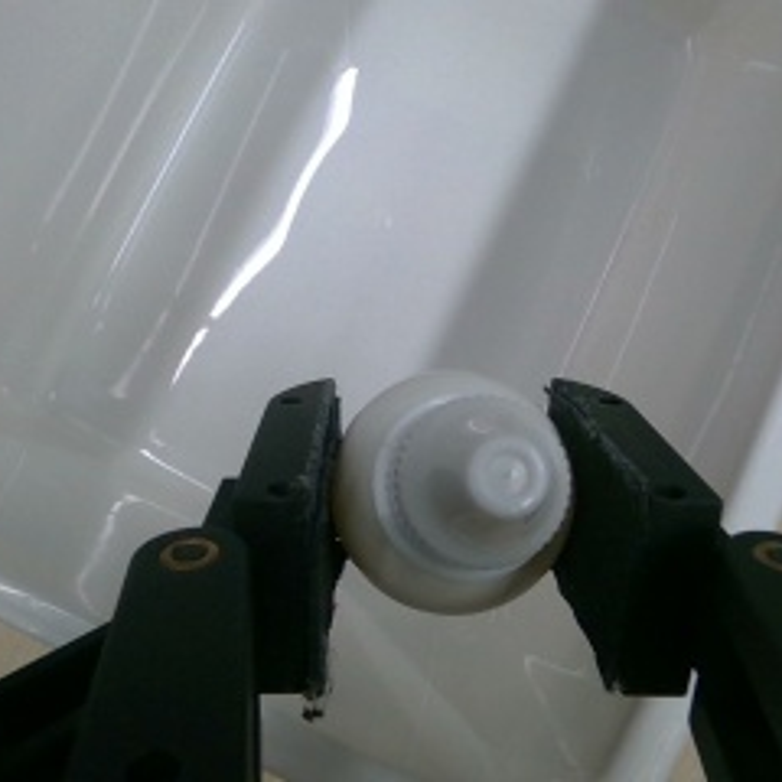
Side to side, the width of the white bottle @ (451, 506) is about 2.8 cm.
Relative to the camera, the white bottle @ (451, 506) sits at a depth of 8.0 cm.
